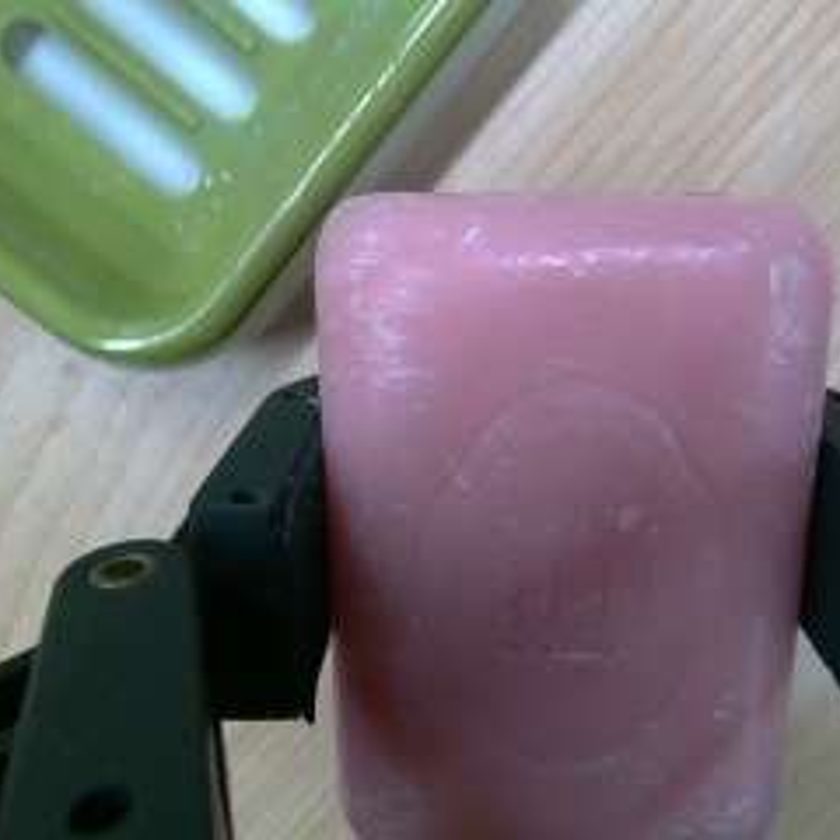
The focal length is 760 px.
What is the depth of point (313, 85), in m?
0.140
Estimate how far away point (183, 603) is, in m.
0.065
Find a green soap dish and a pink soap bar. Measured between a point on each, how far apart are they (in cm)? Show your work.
Green soap dish: pixel (124, 145), depth ≈ 14.1 cm
Pink soap bar: pixel (575, 341), depth ≈ 7.2 cm
Offset in the image plane ≈ 8.7 cm
Depth offset = 14.1 - 7.2 = 6.9 cm
Distance = √(offset in the image plane² + depth offset²) = √(8.7² + 6.9²) = 11.1 cm
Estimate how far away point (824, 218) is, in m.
0.151
